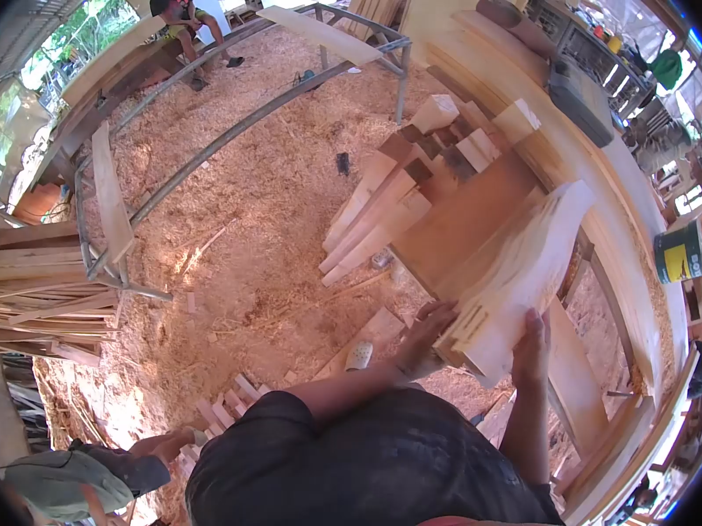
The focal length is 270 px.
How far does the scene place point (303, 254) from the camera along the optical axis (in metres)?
1.555

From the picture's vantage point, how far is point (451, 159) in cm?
46.6

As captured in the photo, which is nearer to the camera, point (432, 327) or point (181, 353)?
point (432, 327)

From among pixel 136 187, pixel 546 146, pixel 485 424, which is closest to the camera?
pixel 546 146

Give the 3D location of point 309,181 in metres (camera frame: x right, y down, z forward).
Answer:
(-0.259, -0.509, 1.622)

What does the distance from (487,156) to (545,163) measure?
0.674 feet

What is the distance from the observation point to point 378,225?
665 millimetres

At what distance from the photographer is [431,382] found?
1351 millimetres

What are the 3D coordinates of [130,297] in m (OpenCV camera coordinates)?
(-1.576, 0.260, 1.436)

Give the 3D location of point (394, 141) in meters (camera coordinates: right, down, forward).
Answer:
(0.092, -0.254, 0.518)

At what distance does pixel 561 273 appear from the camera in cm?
33.9

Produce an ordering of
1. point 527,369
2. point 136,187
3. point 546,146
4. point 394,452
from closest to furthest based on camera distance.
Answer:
point 394,452, point 527,369, point 546,146, point 136,187

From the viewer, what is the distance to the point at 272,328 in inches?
56.51

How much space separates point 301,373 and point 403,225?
1.125 m

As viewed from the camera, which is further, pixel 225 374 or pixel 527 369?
pixel 225 374

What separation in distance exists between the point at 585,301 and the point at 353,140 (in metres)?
2.155

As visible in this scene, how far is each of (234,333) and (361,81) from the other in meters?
2.149

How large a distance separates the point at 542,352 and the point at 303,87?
3.964 ft

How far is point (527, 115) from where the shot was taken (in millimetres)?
431

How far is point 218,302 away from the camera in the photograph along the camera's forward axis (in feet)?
4.788

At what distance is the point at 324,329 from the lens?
1439 millimetres

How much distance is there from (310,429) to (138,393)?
1914 millimetres

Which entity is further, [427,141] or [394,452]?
[427,141]
